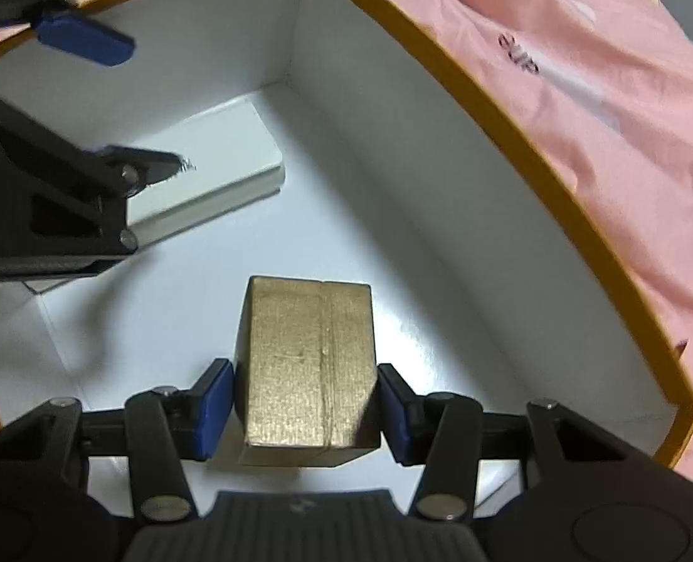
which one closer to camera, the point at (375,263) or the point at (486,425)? the point at (486,425)
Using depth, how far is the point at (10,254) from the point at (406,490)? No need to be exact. 0.21 meters
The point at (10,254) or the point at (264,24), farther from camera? the point at (264,24)
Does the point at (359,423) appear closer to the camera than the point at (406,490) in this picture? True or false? true
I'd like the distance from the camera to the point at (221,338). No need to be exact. 0.23 meters
